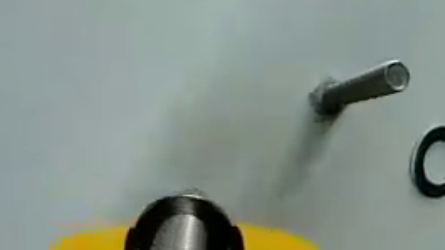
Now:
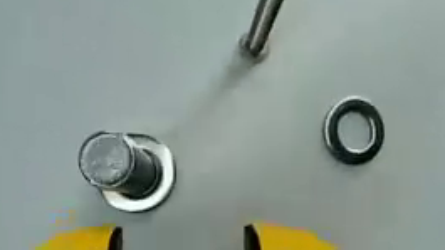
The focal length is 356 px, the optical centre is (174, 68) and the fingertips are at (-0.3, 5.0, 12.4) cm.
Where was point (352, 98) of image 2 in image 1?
[435, 127]
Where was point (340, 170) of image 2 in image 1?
[428, 205]
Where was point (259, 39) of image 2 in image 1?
[340, 103]
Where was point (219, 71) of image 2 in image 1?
[294, 140]
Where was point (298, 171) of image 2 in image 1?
[390, 215]
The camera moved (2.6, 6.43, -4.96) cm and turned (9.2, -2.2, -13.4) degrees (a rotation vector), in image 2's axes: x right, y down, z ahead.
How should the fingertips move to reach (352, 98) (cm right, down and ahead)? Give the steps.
Match in image 1: (435, 127)
Lens distortion: too large to triangulate
Depth by eye ≈ 18.2 cm
Right of the camera ≈ 10.0 cm
Down from the camera ≈ 1.7 cm
From the fingertips = (right, down, depth) − fingertips = (10.0, 1.7, 18.2) − (-0.3, 5.0, 12.4) = (10.3, -3.3, 5.8) cm
Would closing now pinch that exact spot? no
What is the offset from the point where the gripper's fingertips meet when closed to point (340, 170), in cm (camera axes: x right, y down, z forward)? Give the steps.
Match in image 1: (428, 205)
Lens distortion: too large to triangulate
Depth by eye ≈ 17.0 cm
Right of the camera ≈ 8.9 cm
Down from the camera ≈ 5.5 cm
From the fingertips = (right, down, depth) − fingertips = (8.9, 5.5, 17.0) − (-0.3, 5.0, 12.4) = (9.2, 0.5, 4.6) cm
Would closing now pinch that exact spot? no
